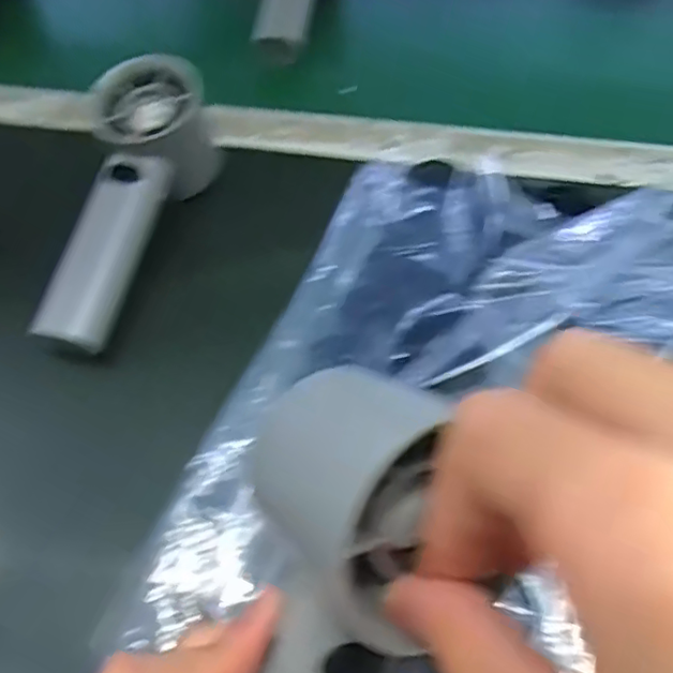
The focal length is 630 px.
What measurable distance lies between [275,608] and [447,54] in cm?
58.0

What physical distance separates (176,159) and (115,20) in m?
1.163

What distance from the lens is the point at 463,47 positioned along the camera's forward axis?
61.3cm

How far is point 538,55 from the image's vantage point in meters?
0.631

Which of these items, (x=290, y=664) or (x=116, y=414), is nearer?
(x=290, y=664)

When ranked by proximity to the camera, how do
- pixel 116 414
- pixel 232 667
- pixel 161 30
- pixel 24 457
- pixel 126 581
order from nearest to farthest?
pixel 232 667
pixel 126 581
pixel 24 457
pixel 116 414
pixel 161 30

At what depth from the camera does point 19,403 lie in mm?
505

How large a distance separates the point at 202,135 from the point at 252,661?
29.3cm

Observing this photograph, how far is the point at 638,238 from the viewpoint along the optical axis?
0.946 ft

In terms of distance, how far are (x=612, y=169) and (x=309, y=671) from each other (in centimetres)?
31.8

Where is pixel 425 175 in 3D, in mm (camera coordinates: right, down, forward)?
(49, -89, 345)

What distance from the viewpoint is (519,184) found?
328mm

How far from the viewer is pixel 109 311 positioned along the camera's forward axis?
306 millimetres

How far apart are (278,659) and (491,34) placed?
2.007ft

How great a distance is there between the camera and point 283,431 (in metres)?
0.171

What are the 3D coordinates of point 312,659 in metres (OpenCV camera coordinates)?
(-0.006, 0.077, 0.149)

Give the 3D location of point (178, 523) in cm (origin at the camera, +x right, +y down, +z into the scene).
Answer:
(-6.3, 7.5, 25.2)

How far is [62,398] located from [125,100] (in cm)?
29.6

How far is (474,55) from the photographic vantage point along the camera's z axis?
2.040ft

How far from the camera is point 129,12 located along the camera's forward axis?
132.5cm

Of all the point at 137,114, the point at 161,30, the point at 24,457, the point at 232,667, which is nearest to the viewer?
the point at 232,667

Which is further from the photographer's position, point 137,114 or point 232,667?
point 137,114
